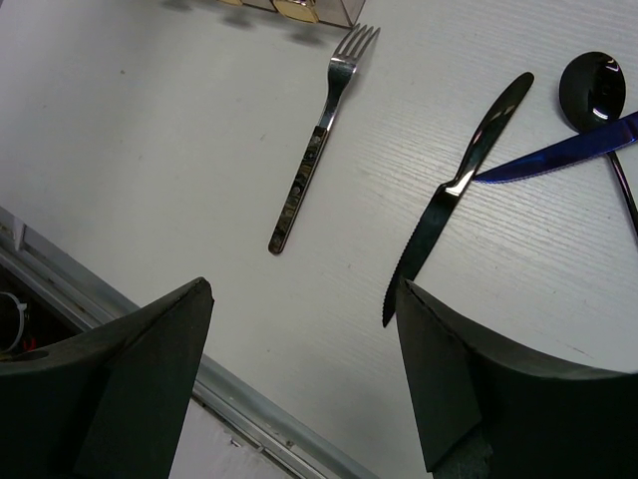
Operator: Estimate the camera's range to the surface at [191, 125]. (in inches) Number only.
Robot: 15.3
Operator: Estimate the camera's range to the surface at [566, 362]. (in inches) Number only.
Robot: 3.0
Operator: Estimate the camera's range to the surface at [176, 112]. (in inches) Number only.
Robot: 15.6
